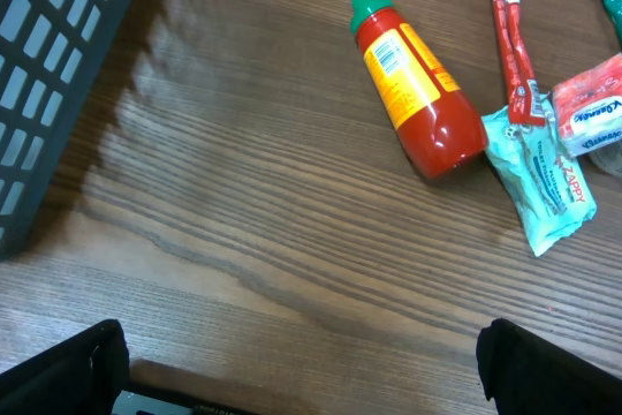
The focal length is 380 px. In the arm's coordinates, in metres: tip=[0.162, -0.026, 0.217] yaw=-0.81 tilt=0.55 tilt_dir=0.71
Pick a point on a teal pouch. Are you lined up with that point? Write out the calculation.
Teal pouch: pixel (541, 176)
Where the gripper would land: (296, 271)
Error right in the picture ~ 0.202 m
Error up in the picture ~ 0.081 m
Picture right, in the arm's axes = (cos(yaw), sin(yaw)) = (cos(-0.81), sin(-0.81)) = (0.689, -0.724)
Picture up, in the arm's axes = (-sin(yaw), cos(yaw)) = (0.724, 0.689)
Move = error right * picture right + error up * picture up = 0.202 * (0.689, -0.724) + 0.081 * (0.724, 0.689) = (0.198, -0.090) m
Goal = tip + move = (0.162, -0.026) + (0.198, -0.090) = (0.360, -0.116) m
Length of the move = sqrt(0.198**2 + (-0.090)**2) = 0.217 m
Lined up (within 0.02 m)? 0.217 >= 0.02, so no
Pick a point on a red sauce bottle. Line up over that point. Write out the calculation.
Red sauce bottle: pixel (434, 115)
Where the gripper would land: (296, 271)
Error right in the picture ~ 0.102 m
Error up in the picture ~ 0.122 m
Picture right, in the arm's axes = (cos(yaw), sin(yaw)) = (cos(-0.81), sin(-0.81)) = (0.689, -0.724)
Picture up, in the arm's axes = (-sin(yaw), cos(yaw)) = (0.724, 0.689)
Move = error right * picture right + error up * picture up = 0.102 * (0.689, -0.724) + 0.122 * (0.724, 0.689) = (0.159, 0.010) m
Goal = tip + move = (0.162, -0.026) + (0.159, 0.010) = (0.321, -0.016) m
Length of the move = sqrt(0.159**2 + 0.010**2) = 0.159 m
Already lined up (within 0.02 m)? 0.159 >= 0.02, so no
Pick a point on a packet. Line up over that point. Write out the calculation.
Packet: pixel (602, 107)
Where the gripper would land: (296, 271)
Error right in the picture ~ 0.232 m
Error up in the picture ~ 0.130 m
Picture right, in the arm's axes = (cos(yaw), sin(yaw)) = (cos(-0.81), sin(-0.81)) = (0.689, -0.724)
Picture up, in the arm's axes = (-sin(yaw), cos(yaw)) = (0.724, 0.689)
Move = error right * picture right + error up * picture up = 0.232 * (0.689, -0.724) + 0.130 * (0.724, 0.689) = (0.254, -0.078) m
Goal = tip + move = (0.162, -0.026) + (0.254, -0.078) = (0.416, -0.104) m
Length of the move = sqrt(0.254**2 + (-0.078)**2) = 0.266 m
Already lined up (within 0.02 m)? 0.266 >= 0.02, so no
